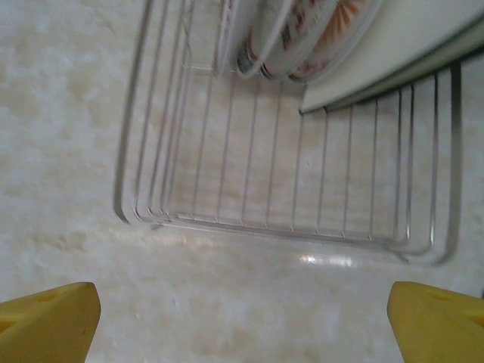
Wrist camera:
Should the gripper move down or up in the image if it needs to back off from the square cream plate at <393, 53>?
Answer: Down
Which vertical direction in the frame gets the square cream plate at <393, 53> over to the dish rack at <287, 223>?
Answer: Down
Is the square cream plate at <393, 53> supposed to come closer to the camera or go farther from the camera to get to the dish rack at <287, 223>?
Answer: Farther
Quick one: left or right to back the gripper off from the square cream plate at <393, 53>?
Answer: Left
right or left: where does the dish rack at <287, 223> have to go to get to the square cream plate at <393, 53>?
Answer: Right
